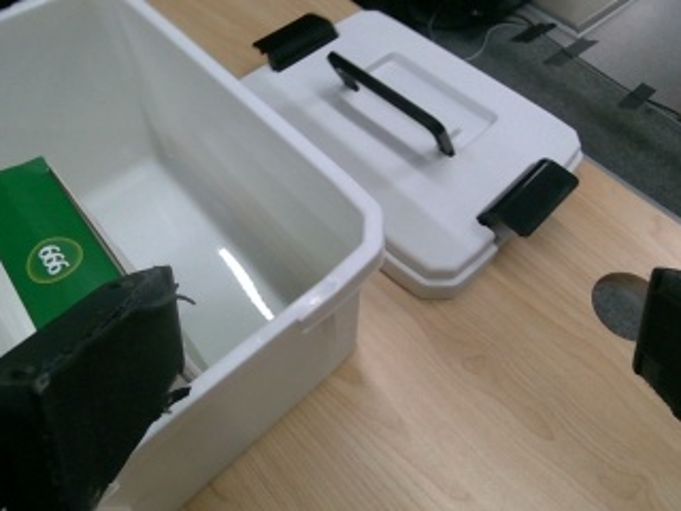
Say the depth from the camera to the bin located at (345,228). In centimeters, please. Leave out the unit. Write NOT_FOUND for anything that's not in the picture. 19.7
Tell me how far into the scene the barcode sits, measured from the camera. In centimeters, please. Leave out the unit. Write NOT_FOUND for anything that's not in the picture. NOT_FOUND
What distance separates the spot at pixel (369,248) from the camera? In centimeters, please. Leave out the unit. 17.1
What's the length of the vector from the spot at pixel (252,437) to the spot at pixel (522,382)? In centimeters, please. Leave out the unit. 15.6
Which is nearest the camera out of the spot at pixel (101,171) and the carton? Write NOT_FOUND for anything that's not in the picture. carton
